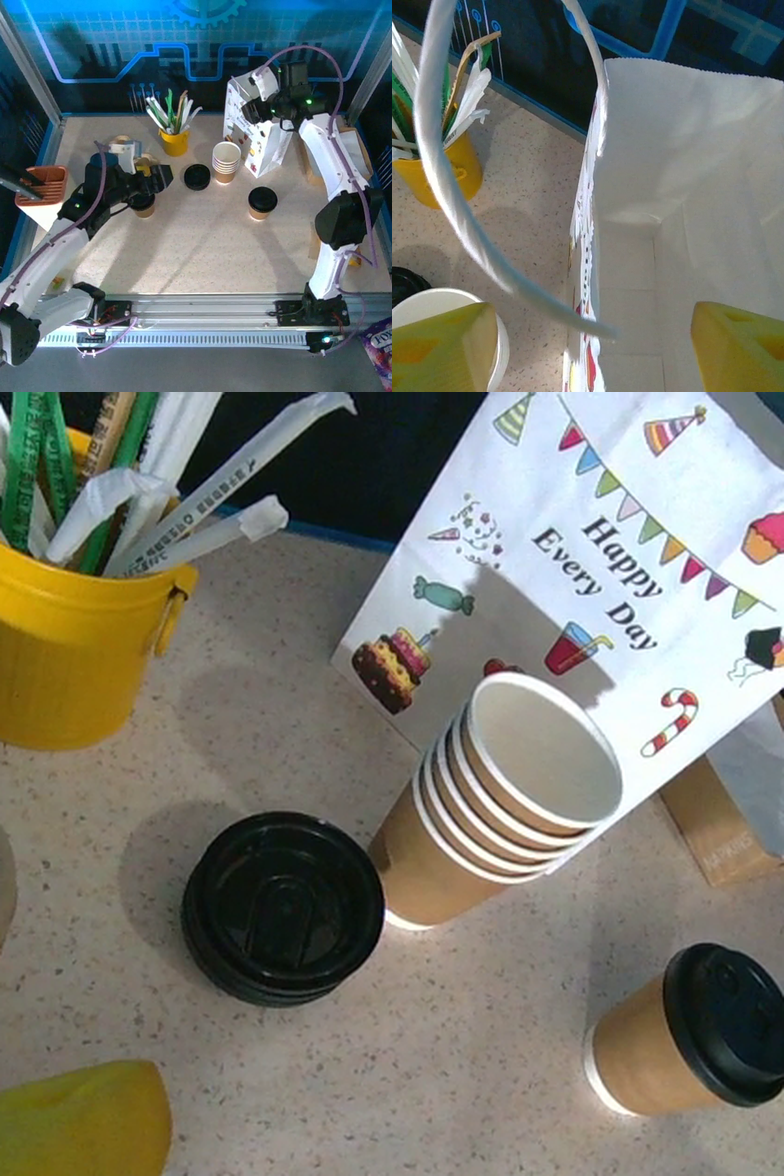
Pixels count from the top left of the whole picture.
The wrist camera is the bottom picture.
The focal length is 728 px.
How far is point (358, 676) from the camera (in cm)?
49.1
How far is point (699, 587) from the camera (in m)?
0.361
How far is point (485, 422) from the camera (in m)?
0.368
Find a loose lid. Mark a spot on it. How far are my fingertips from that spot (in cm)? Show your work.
Where the fingertips would meet: pixel (491, 1104), depth: about 9.3 cm
Loose lid: pixel (285, 908), depth: about 35.3 cm
Ahead = object depth - fingertip depth = 35.3 - 9.3 = 26.0 cm
Right of the fingertips: about -9.7 cm
Down from the fingertips: about 0.0 cm
Distance = sqrt(ahead^2 + right^2 + down^2) = sqrt(26.0^2 + (-9.7)^2 + 0.0^2) = 27.8 cm
